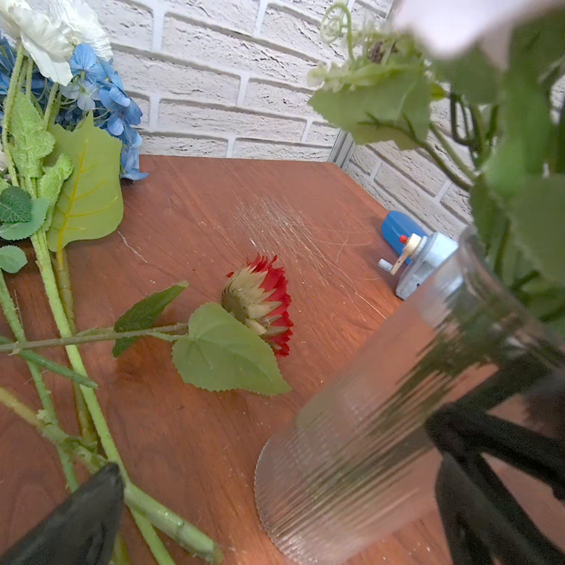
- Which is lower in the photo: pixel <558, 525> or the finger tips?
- Pixel <558, 525>
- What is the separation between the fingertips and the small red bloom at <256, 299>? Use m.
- Around 0.167 m
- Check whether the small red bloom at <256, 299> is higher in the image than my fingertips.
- Yes
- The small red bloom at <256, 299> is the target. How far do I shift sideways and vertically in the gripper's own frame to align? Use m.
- Left by 0.021 m, then down by 0.032 m
